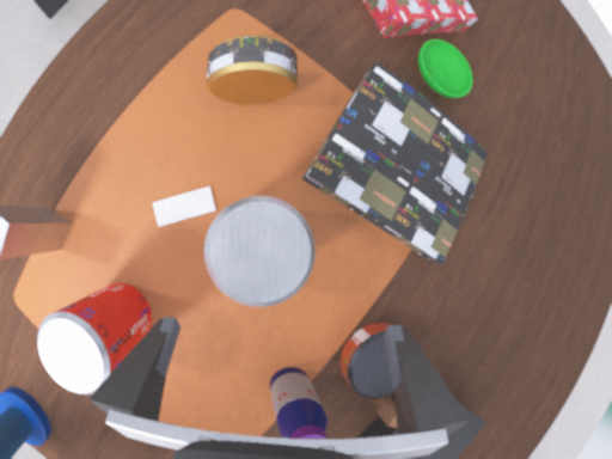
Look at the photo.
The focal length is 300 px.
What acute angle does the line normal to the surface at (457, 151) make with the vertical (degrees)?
0 degrees
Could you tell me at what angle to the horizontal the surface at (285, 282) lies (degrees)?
0 degrees
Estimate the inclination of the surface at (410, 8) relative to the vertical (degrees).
90 degrees
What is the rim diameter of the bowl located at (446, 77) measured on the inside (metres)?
0.078 meters
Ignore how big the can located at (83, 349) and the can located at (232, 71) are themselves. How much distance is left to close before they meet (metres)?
0.203 meters
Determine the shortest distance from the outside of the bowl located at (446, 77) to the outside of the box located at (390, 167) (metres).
0.027 meters
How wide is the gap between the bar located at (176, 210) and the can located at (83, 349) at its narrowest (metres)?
0.068 meters
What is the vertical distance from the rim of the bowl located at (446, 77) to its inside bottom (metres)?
0.023 meters
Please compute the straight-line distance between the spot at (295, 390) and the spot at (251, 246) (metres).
0.158 meters
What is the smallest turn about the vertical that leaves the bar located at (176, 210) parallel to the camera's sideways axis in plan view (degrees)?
15 degrees
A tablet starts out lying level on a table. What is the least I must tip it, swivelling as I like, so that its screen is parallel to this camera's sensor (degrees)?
12 degrees
